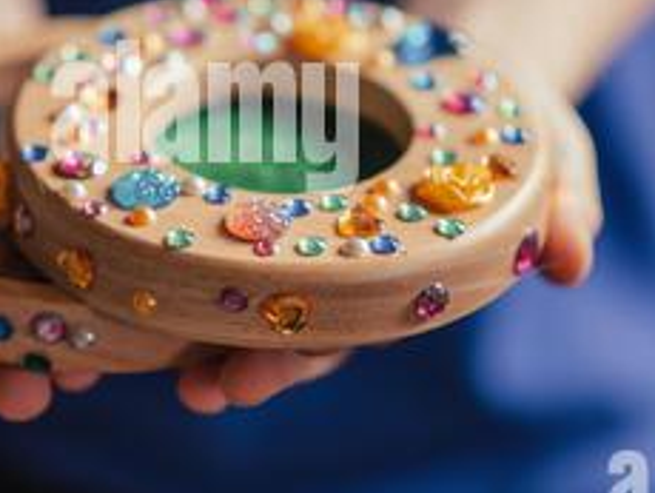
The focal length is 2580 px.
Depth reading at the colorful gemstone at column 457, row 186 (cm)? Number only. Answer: 51.2
